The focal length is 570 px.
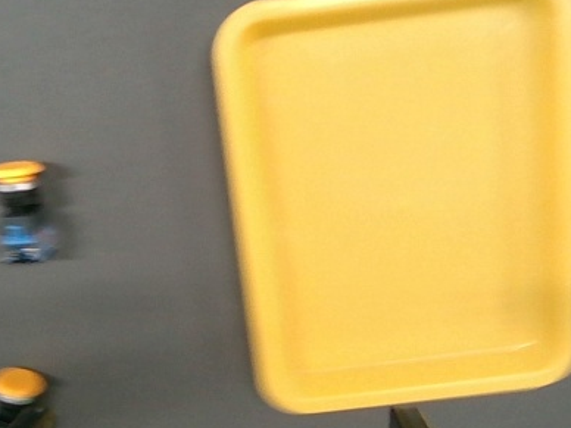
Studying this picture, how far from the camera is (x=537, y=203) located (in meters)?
0.478

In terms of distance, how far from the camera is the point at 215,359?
0.499 m

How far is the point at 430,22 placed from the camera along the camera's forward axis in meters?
0.446

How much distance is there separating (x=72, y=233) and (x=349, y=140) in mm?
242

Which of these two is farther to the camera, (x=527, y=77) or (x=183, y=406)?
(x=183, y=406)

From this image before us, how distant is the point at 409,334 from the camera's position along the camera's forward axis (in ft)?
1.635

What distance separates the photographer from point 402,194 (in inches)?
18.60

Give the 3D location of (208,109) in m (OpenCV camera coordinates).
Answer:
(-0.062, -0.083, 0.453)

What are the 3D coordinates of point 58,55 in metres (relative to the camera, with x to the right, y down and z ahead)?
(-0.180, -0.126, 0.440)

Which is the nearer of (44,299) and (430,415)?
(44,299)

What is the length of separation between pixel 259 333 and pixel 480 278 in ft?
0.630

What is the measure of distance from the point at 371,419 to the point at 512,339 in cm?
14.3

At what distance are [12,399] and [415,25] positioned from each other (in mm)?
449

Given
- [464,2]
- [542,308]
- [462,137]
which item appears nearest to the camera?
[464,2]

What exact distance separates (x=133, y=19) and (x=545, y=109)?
32.8cm

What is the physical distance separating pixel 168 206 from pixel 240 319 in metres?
0.116

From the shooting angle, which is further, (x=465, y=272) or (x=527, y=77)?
(x=465, y=272)

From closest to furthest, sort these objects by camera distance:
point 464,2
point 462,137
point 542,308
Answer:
point 464,2 < point 462,137 < point 542,308

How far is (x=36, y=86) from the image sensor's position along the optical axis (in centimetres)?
44.4

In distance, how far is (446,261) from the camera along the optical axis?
19.12 inches

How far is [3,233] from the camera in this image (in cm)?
43.4

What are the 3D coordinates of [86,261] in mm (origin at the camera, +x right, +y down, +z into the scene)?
(-171, 40, 476)

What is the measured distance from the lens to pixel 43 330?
1.599 feet
